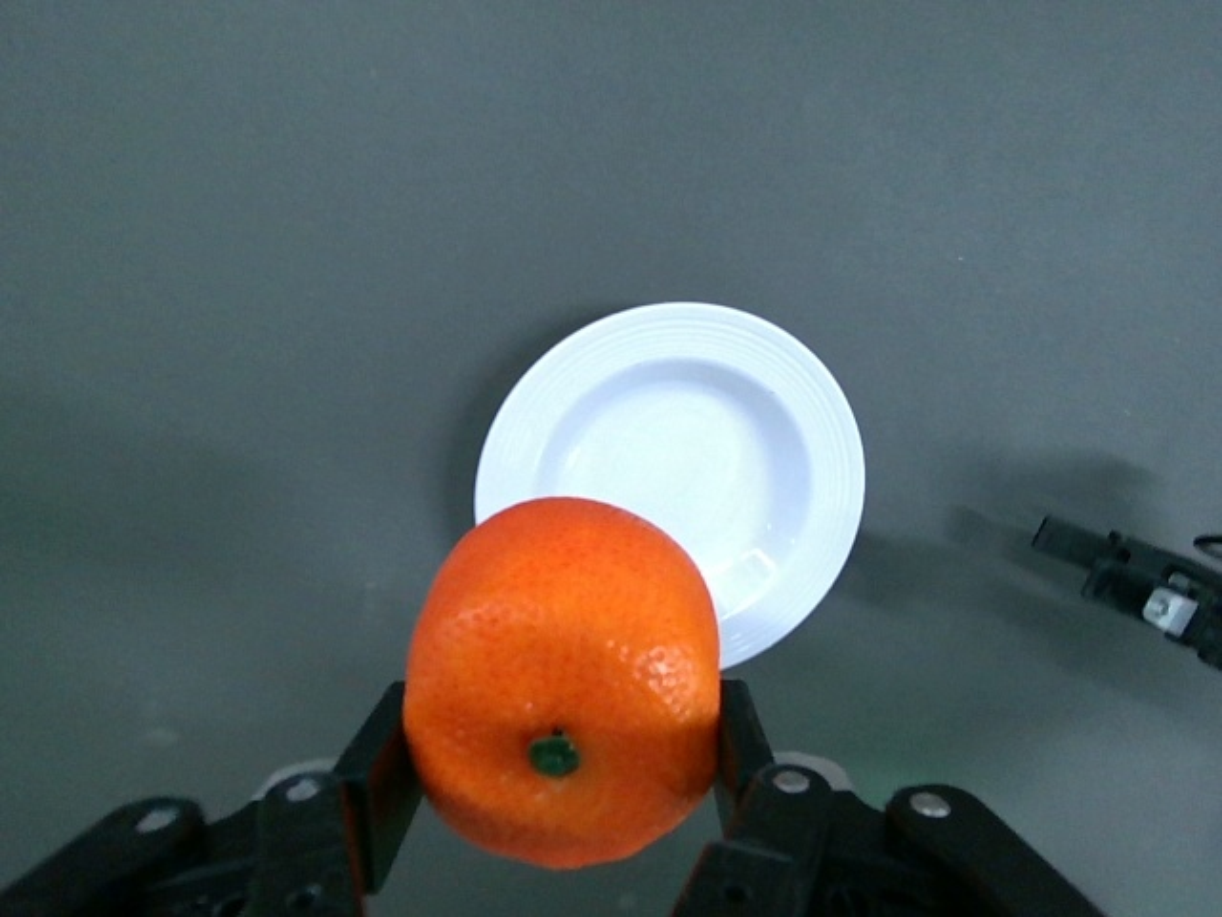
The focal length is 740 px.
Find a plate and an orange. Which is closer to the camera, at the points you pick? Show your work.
Plate: at (690, 415), depth ≈ 42.7 cm
Orange: at (562, 696), depth ≈ 12.1 cm
Depths: 12.1 < 42.7
Answer: orange
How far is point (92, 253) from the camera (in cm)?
36.7
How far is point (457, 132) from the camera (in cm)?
37.7
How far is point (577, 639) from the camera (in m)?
0.122
